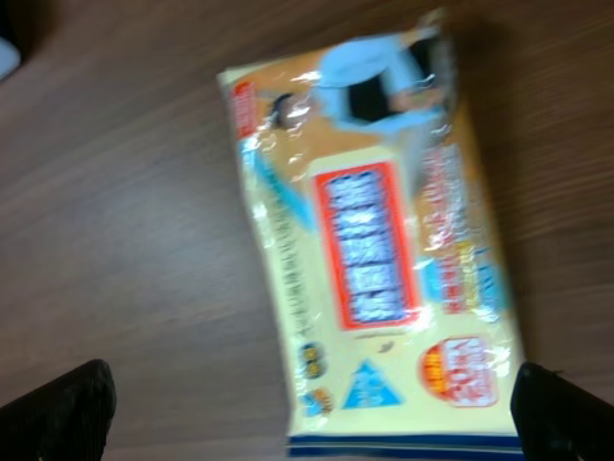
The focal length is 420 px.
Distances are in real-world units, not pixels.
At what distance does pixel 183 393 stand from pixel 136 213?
5.25 inches

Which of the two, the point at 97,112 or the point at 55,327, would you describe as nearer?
the point at 97,112

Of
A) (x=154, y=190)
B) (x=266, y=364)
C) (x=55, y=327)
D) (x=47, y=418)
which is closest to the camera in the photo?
(x=47, y=418)

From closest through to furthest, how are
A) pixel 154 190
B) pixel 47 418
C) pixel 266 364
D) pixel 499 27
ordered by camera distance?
pixel 47 418 < pixel 499 27 < pixel 266 364 < pixel 154 190

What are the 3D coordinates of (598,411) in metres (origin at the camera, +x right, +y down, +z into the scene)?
(0.049, 0.031, 0.069)

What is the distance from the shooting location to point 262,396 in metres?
0.27

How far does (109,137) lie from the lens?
0.31 m

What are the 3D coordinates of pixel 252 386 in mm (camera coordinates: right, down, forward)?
(-36, 103, 275)

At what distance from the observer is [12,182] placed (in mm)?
347

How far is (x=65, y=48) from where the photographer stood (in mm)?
316

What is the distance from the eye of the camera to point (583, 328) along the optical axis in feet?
0.67

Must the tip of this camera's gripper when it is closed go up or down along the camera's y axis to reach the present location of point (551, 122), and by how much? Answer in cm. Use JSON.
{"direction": "up", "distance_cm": 8.8}

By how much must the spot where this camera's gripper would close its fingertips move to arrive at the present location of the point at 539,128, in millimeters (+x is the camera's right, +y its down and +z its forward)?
(115, -85, 110)

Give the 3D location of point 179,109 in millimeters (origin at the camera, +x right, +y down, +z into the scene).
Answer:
(-86, -82, 282)

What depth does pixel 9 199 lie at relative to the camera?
0.35 metres

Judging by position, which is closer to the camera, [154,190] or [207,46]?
[207,46]

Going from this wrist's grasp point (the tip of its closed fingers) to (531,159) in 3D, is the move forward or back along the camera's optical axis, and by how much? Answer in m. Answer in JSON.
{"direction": "forward", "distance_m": 0.112}

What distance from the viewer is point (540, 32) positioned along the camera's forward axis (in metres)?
0.20

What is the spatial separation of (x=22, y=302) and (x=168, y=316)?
0.15 metres

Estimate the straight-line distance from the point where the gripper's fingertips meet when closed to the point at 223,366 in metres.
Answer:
0.20

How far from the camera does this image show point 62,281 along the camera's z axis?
0.33 metres

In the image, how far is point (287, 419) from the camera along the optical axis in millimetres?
267

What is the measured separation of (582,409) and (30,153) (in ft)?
1.29

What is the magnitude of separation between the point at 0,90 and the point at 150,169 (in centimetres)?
17.0

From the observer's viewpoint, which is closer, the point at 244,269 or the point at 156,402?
the point at 244,269

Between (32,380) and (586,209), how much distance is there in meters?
0.42

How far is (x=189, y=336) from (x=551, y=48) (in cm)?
27.5
